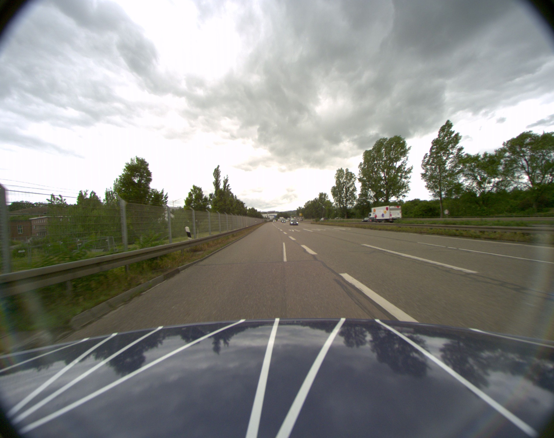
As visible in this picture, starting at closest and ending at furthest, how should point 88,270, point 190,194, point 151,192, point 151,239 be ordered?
point 88,270 < point 151,239 < point 151,192 < point 190,194

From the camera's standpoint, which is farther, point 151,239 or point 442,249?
point 442,249

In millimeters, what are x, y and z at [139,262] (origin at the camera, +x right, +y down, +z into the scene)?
(-3656, 1087, 5144)

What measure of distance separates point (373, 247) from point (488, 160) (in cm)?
3959

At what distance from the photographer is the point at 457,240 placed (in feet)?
37.2

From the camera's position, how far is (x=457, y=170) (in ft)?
124

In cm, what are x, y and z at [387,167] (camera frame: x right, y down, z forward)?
(2952, -1446, 5250)

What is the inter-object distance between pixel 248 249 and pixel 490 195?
41.9 metres

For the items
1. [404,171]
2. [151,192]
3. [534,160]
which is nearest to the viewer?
[151,192]

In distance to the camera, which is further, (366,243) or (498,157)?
(498,157)

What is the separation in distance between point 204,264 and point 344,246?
7091 millimetres

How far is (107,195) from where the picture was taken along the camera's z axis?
3471cm

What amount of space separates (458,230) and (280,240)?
40.5ft

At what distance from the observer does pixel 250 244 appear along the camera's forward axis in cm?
1301

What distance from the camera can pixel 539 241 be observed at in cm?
477

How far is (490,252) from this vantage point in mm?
7961

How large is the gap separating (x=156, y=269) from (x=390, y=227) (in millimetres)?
20602

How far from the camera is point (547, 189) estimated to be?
998 inches

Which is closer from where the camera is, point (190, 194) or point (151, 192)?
point (151, 192)

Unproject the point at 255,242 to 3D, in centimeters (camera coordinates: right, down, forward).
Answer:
(-161, 154, 1410)

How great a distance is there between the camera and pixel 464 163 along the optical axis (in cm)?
3463

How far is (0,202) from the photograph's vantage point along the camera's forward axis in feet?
10.4

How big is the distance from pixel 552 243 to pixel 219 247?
12.0m
